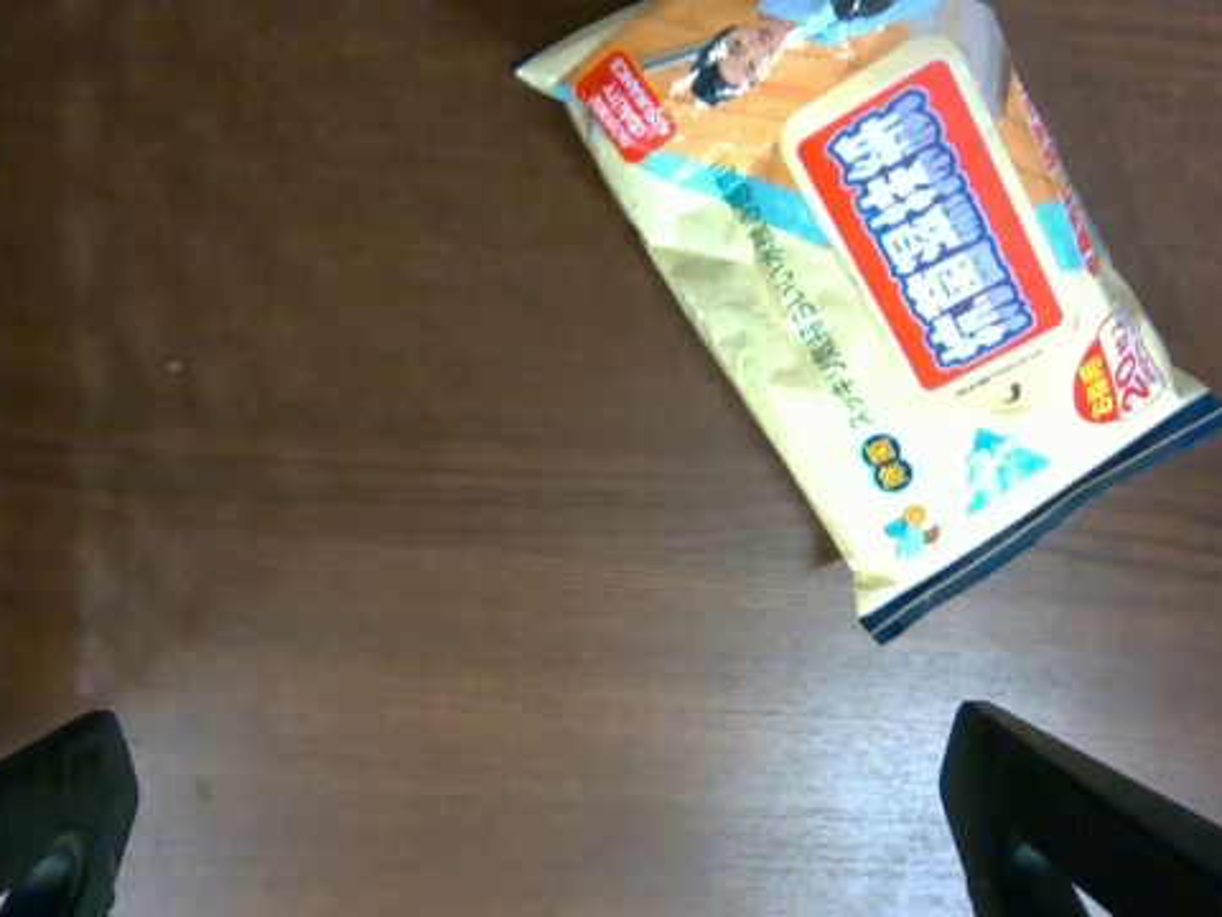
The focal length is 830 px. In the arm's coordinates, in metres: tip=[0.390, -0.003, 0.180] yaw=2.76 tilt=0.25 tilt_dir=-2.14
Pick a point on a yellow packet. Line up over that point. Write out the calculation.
Yellow packet: at (815, 136)
Spot straight below the gripper: (516, 444)
Offset right in the image ≈ 0.084 m
Offset up in the image ≈ 0.095 m
Image right, in the arm's axes = (cos(yaw), sin(yaw)) = (cos(2.76), sin(2.76)) = (-0.928, 0.372)
Image up, in the arm's axes = (-sin(yaw), cos(yaw)) = (-0.372, -0.928)
Move = offset right * image right + offset up * image up = 0.084 * (-0.928, 0.372) + 0.095 * (-0.372, -0.928) = (-0.113, -0.057) m
Target = tip + move = (0.390, -0.003) + (-0.113, -0.057) = (0.277, -0.060) m
Length of the move = sqrt((-0.113)^2 + (-0.057)^2) = 0.127 m
Lined up to begin with (within 0.02 m)? 0.127 >= 0.02, so no
